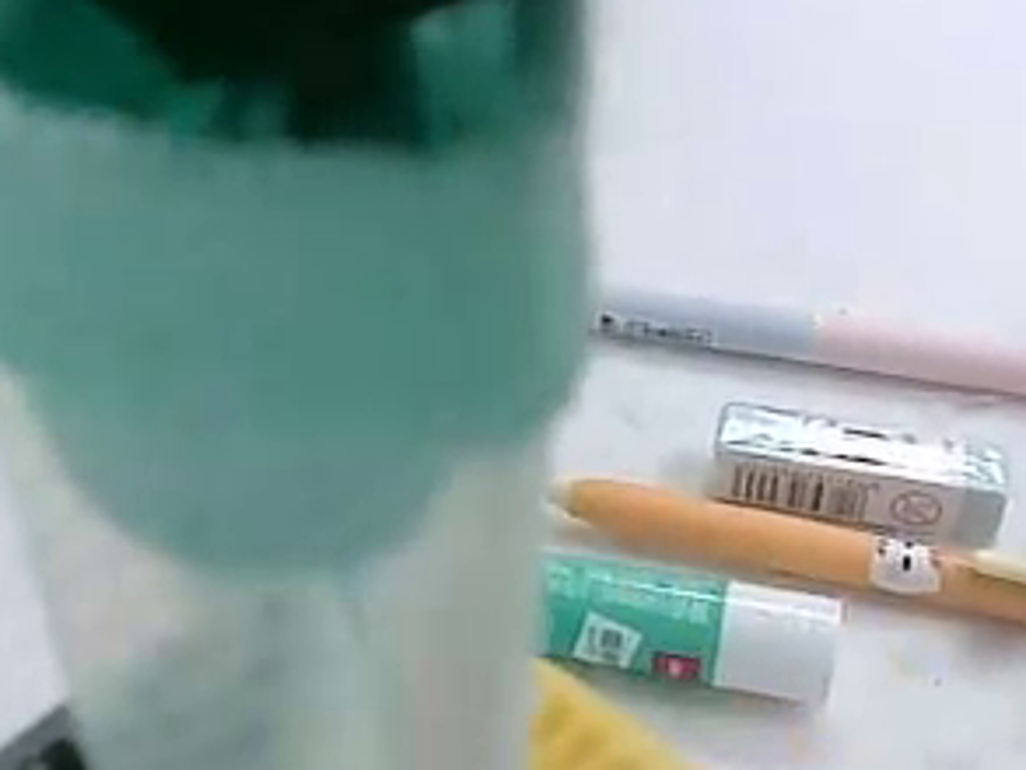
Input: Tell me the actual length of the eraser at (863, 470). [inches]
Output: roughly 2.4 in
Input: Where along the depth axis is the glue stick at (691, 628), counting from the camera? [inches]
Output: roughly 11.6 in
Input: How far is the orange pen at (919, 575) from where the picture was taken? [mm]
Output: roughly 317 mm
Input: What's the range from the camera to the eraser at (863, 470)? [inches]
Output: roughly 12.9 in
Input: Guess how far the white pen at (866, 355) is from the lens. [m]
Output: roughly 0.370 m
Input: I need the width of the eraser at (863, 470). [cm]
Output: roughly 2.1 cm
